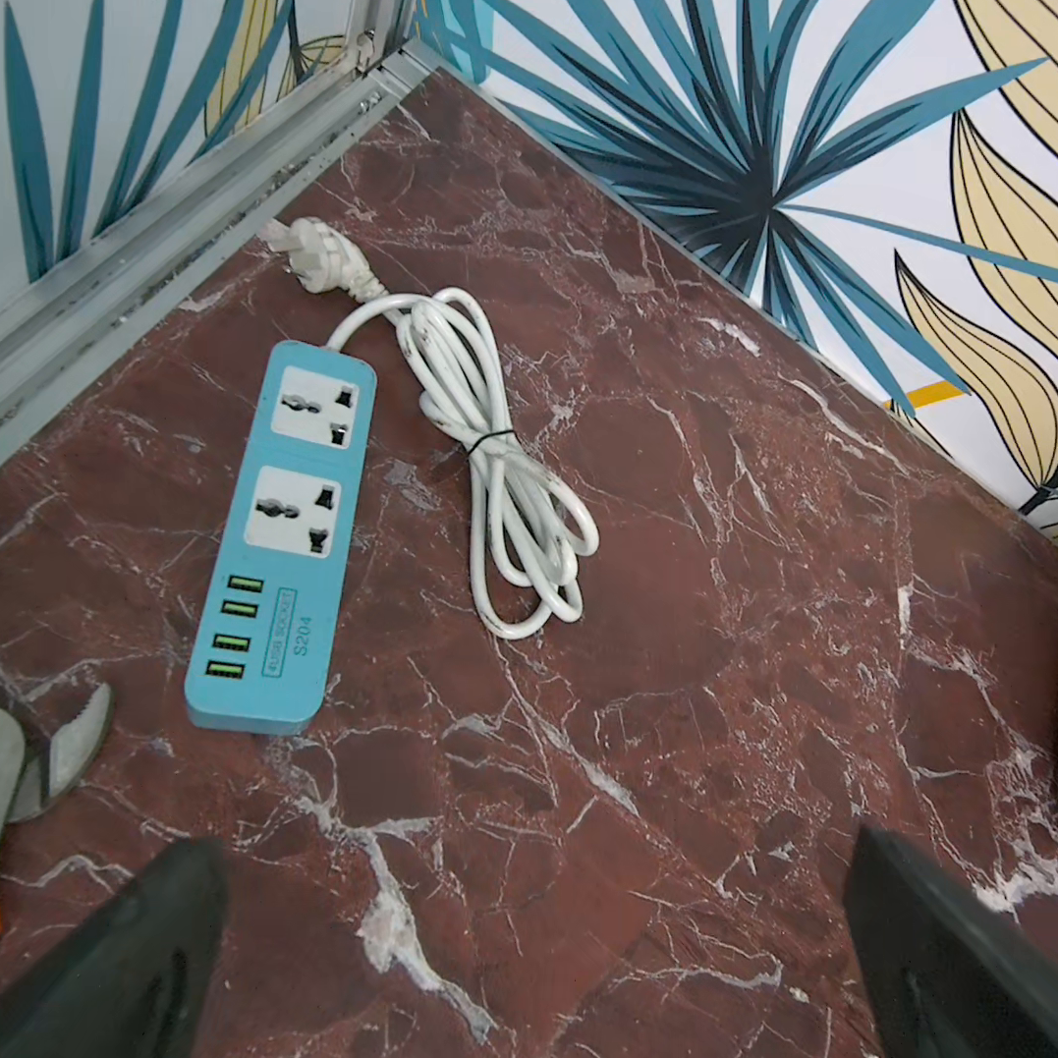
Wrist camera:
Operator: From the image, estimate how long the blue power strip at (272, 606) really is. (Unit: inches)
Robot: Probably 6.3 in.
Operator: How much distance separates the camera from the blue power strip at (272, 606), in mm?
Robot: The blue power strip at (272, 606) sits about 259 mm away.
